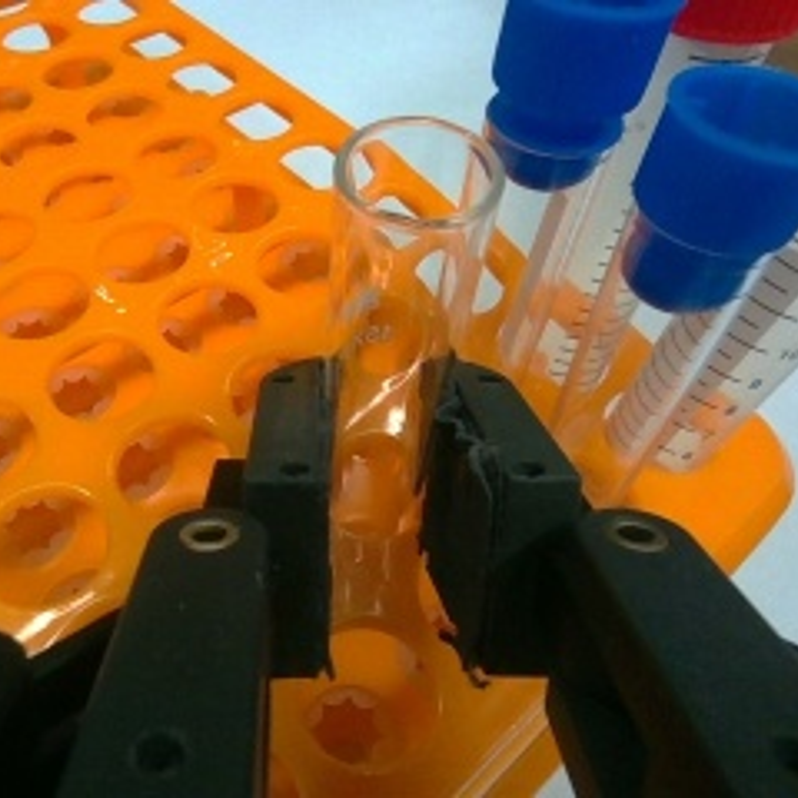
Q: Which side edge, right or left, would the orange plastic multi-hole rack at (11, 177) leave the frame through if it took the longest horizontal path out?
a) left b) right
A: b
Q: A crop window starts centred on the image; to bring it closer to the orange plastic multi-hole rack at (11, 177), should it slide left or right?
a) right b) left
A: b
Q: Gust hitting the blue cap at (756, 141) on its outward-facing side: would it move left or right in the photo?
a) right b) left
A: b
